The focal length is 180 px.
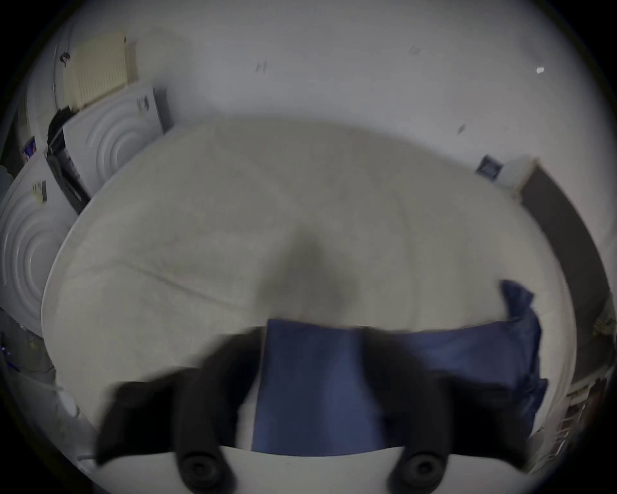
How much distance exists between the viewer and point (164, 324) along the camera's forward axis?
0.570 ft

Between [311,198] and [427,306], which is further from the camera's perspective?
[311,198]

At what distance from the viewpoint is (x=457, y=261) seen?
25.9 cm

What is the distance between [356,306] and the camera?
0.687 feet

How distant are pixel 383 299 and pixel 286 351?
0.439 ft

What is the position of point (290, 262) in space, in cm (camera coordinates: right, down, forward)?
(-2.4, 1.9, 23.6)

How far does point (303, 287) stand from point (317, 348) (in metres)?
0.074

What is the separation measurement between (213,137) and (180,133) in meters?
0.227

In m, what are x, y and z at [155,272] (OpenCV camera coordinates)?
(-0.228, 0.037, 0.208)

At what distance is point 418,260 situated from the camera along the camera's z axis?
0.252 m

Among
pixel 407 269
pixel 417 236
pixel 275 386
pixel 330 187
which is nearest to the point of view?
pixel 275 386

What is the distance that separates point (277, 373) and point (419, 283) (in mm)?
219

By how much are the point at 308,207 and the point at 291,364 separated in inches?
8.87

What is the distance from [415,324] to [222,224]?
0.311 m

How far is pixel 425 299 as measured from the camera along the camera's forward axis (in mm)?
218

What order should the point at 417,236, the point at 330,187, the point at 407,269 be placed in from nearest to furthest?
the point at 407,269 < the point at 417,236 < the point at 330,187

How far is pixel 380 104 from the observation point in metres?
0.606

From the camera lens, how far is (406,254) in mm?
257

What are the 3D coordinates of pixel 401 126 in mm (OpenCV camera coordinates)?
(433, -571, 668)

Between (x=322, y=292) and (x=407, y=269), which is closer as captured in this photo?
(x=322, y=292)

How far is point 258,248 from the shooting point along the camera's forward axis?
24.5 centimetres

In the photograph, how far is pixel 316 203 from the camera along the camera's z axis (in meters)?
0.301

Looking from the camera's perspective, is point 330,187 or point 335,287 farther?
point 330,187
